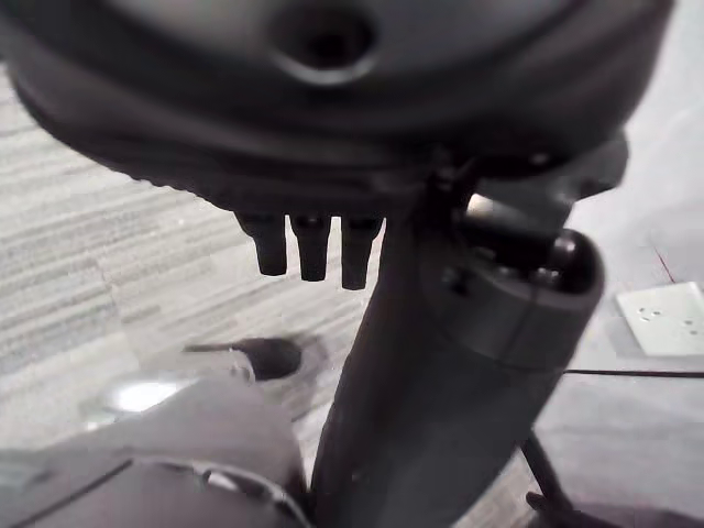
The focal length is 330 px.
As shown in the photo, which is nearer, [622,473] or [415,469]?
[415,469]

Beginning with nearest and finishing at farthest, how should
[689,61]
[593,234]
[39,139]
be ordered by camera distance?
[689,61]
[593,234]
[39,139]

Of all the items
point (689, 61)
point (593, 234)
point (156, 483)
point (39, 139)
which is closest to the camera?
point (156, 483)

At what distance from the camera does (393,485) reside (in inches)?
3.18

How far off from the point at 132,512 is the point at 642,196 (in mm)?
508

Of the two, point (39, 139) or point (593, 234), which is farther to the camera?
point (39, 139)

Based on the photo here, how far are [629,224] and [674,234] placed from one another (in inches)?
1.73

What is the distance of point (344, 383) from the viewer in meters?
0.089

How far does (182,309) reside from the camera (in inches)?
21.58

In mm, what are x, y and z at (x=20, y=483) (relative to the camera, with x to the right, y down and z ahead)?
(-188, 117, 183)

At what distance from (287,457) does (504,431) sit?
0.109m

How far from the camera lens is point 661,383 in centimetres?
45.3

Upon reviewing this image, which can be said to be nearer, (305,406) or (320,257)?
(320,257)

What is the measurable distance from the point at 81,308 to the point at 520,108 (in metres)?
0.643

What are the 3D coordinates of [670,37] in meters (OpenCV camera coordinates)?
(0.287, -0.215, 0.292)

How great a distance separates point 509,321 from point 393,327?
21 mm

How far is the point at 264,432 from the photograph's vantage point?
5.91 inches

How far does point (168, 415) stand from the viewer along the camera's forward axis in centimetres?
16.8

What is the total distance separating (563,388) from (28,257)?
0.931 metres

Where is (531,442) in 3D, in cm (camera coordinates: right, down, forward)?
(37.7, 35.1, 70.0)

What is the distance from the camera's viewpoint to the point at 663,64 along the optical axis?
30.5 centimetres

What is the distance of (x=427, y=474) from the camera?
0.257 ft

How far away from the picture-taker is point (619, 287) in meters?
0.442
